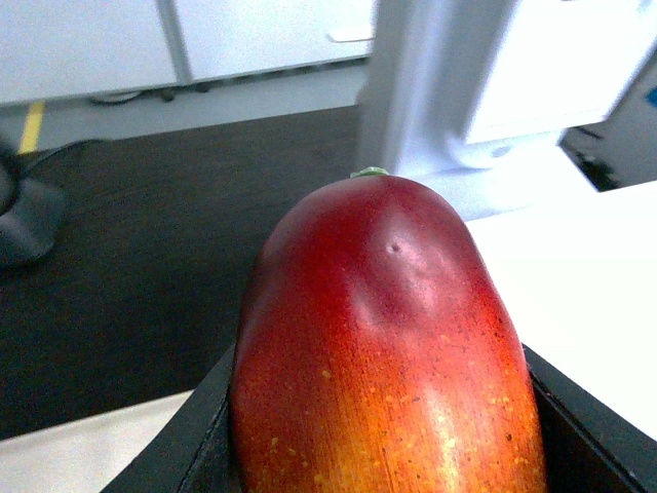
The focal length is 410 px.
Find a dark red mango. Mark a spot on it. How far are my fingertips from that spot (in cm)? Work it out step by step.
Where the fingertips would meet: at (374, 349), depth ≈ 10.0 cm
Dark red mango: at (385, 350), depth ≈ 6.9 cm
Ahead = object depth − fingertip depth = 6.9 − 10.0 = -3.1 cm
Right of the fingertips ≈ -0.1 cm
Down from the fingertips ≈ -0.7 cm
Total distance = √(ahead² + right² + down²) = √((-3.1)² + (-0.1)² + (-0.7)²) = 3.2 cm
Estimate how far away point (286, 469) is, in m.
0.066
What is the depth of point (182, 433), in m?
0.070
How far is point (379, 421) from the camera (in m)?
0.065
